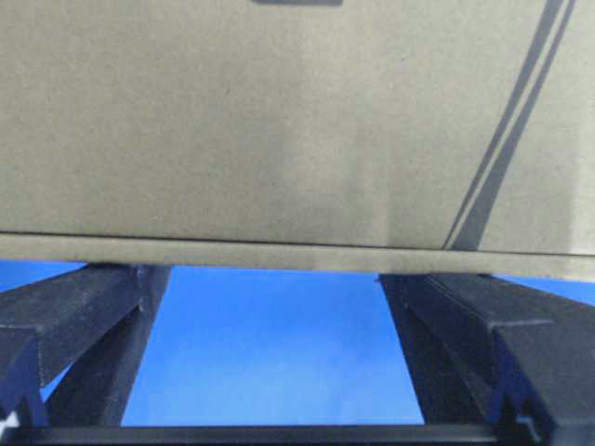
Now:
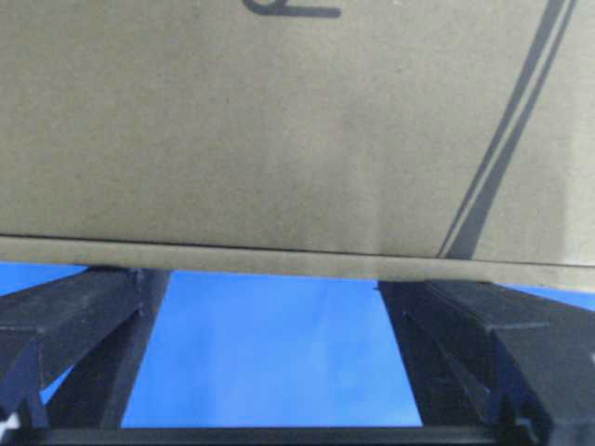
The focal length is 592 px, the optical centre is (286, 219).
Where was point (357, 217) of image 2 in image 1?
moved
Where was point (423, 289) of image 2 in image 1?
on the gripper
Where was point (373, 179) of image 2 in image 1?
moved
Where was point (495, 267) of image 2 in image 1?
moved
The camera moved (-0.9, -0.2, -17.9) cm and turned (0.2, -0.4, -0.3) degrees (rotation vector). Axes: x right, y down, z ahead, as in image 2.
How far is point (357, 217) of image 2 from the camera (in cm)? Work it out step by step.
Same point in image 1: it moved, so can't triangulate
Depth ≈ 11.9 cm
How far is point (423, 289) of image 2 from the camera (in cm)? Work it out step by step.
Same point in image 1: it moves with the camera, so can't triangulate
Depth ≈ 11.9 cm
